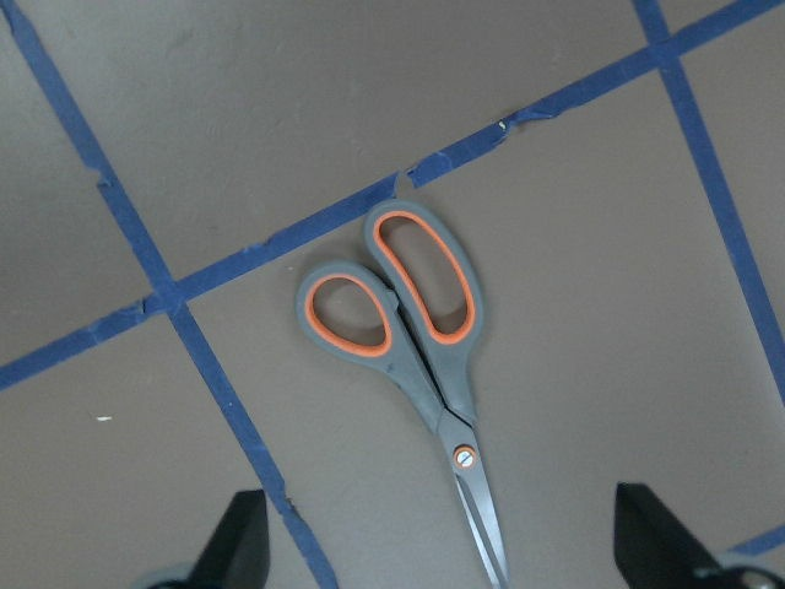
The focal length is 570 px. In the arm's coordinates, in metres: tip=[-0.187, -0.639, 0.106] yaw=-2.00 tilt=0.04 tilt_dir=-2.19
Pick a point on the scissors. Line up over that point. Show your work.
Scissors: at (423, 358)
Where the gripper would land: (414, 395)
Gap right in the picture: about 0.006 m
Gap up in the picture: about 0.017 m
Picture right, in the arm's axes = (cos(yaw), sin(yaw)) = (cos(-2.00), sin(-2.00)) = (-0.416, -0.909)
Picture up, in the arm's axes = (-sin(yaw), cos(yaw)) = (0.909, -0.416)
Move = gap right * picture right + gap up * picture up = 0.006 * (-0.416, -0.909) + 0.017 * (0.909, -0.416) = (0.013, -0.013) m
Goal = tip + move = (-0.187, -0.639) + (0.013, -0.013) = (-0.174, -0.652) m
Distance to move = sqrt(0.013^2 + (-0.013)^2) = 0.018 m
Already lined up (within 0.02 m)? 0.018 < 0.02, so yes
